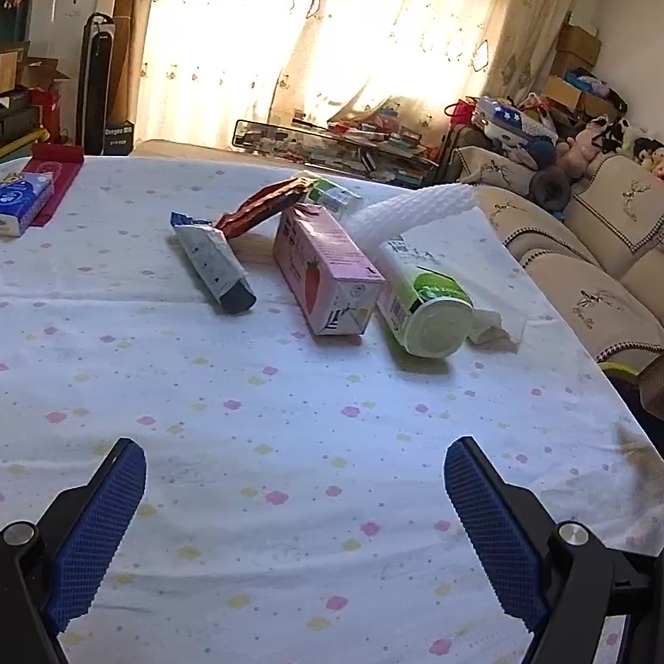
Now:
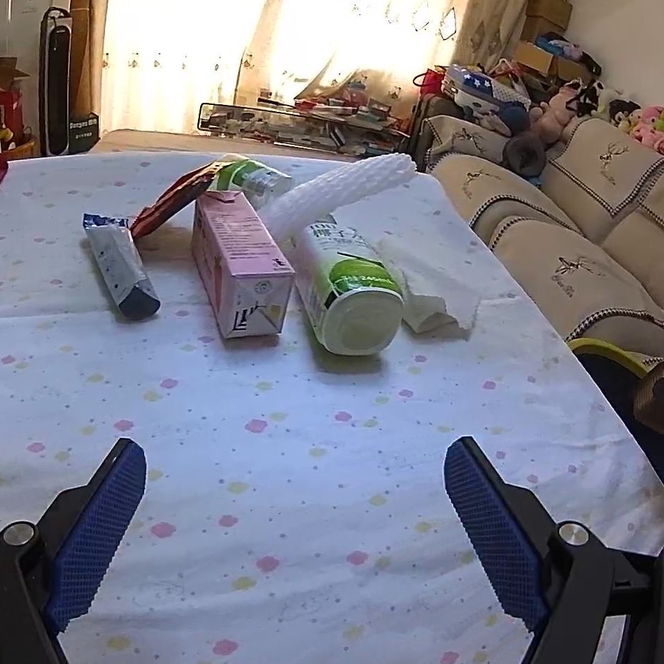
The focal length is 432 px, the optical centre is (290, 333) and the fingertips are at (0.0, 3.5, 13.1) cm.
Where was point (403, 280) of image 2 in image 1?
[464, 297]
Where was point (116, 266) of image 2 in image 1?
[215, 262]
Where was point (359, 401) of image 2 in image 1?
[433, 397]
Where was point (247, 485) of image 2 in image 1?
[347, 461]
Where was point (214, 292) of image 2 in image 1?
[305, 293]
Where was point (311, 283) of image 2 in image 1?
[392, 291]
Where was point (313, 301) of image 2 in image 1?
[395, 308]
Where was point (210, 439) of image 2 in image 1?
[312, 420]
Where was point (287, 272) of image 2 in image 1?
[379, 279]
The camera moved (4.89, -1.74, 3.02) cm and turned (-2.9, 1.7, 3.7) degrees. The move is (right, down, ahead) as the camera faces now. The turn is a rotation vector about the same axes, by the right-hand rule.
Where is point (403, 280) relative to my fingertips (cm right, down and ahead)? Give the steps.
Same point in image 1: (464, 297)
Lens distortion: too large to triangulate
Depth by eye ≈ 31.4 cm
Right of the camera ≈ 8.5 cm
Down from the camera ≈ -3.9 cm
From the fingertips = (right, down, depth) − fingertips = (8.5, -3.9, 31.4) − (0.0, 3.5, 13.1) = (8.5, -7.4, 18.3) cm
Would closing now pinch that exact spot? no
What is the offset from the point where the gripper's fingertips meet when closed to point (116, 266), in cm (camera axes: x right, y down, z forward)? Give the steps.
Same point in image 1: (215, 262)
Lens distortion: too large to triangulate
Depth by eye ≈ 26.8 cm
Right of the camera ≈ -11.5 cm
Down from the camera ≈ -4.4 cm
From the fingertips = (right, down, depth) − fingertips = (-11.5, -4.4, 26.8) − (0.0, 3.5, 13.1) = (-11.5, -7.9, 13.7) cm
Would closing now pinch that exact spot? no
